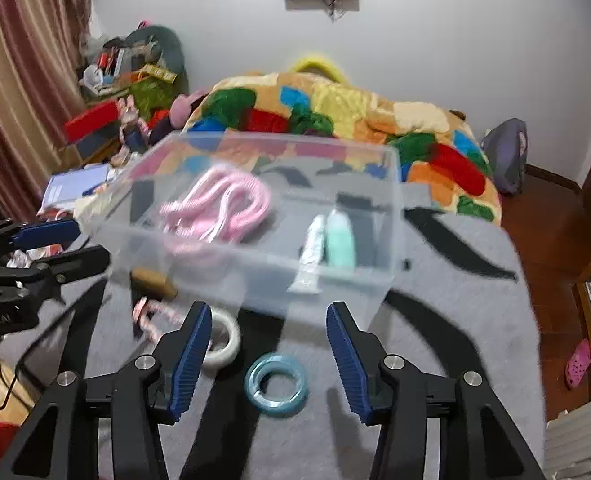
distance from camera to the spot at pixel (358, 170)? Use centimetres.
I'd estimate 27.1 centimetres.
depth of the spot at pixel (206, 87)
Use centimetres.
Close to 162.0 centimetres.
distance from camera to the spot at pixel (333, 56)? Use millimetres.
I'd say 1356 millimetres.
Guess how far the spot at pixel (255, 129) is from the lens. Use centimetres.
I'd say 70.3 centimetres.
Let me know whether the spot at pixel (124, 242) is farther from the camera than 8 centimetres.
yes
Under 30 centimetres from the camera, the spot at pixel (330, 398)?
yes
